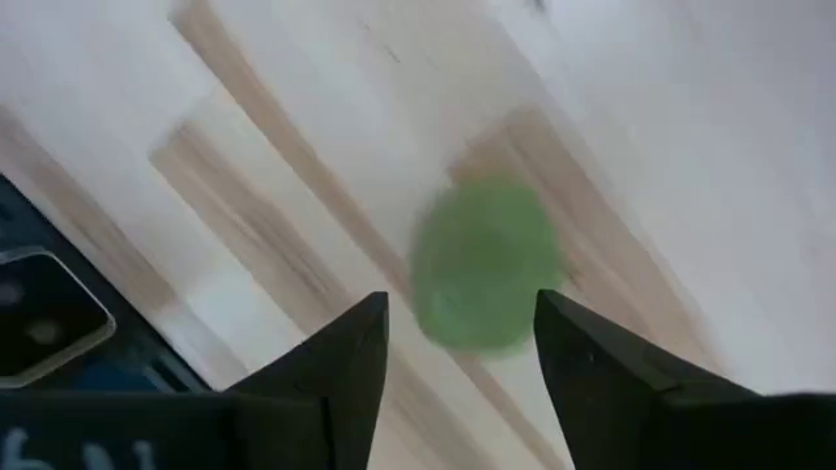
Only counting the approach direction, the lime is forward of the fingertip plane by 5.4 cm.
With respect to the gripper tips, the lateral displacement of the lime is 1.3 cm right.
